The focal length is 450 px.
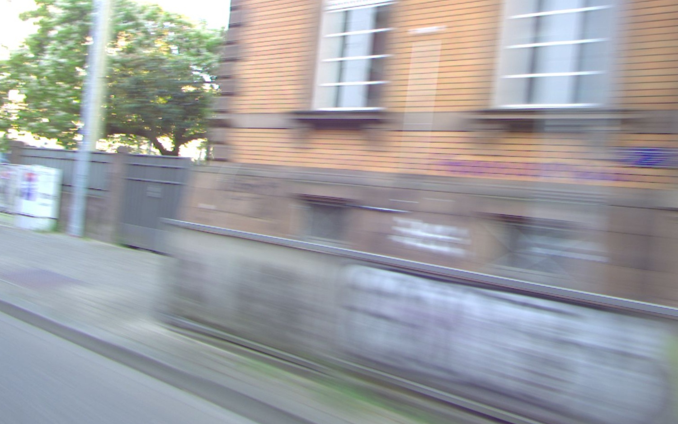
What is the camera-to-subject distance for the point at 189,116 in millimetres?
13234

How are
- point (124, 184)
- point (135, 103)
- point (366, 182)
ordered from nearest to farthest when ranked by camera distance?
point (366, 182) < point (124, 184) < point (135, 103)

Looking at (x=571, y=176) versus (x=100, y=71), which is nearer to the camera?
(x=571, y=176)

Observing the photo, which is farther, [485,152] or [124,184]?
[124,184]

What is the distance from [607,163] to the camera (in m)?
4.91

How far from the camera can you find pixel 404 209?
6059 mm

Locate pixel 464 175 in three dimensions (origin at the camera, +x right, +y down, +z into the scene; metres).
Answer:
(1.68, -0.47, 5.81)

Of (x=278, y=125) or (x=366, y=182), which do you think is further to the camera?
(x=278, y=125)

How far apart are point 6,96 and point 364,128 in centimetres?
1917

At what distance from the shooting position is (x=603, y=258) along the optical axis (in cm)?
469

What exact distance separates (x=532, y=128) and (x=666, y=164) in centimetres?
149

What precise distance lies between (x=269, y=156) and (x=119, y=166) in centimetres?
376

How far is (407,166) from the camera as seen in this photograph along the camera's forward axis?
20.6ft

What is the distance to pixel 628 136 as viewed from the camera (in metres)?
4.82

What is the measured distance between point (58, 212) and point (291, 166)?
6.56 meters

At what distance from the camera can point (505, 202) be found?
5232 mm

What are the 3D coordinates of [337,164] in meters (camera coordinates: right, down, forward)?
(-0.01, -0.70, 6.94)

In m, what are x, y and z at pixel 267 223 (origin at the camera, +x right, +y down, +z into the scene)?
(-1.15, 0.18, 7.36)

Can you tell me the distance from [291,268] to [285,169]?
12.8 feet

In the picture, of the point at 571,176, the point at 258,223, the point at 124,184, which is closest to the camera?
the point at 571,176

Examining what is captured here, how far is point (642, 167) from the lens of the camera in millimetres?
4717

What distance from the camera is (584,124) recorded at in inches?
106

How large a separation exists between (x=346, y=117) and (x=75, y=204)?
6872mm
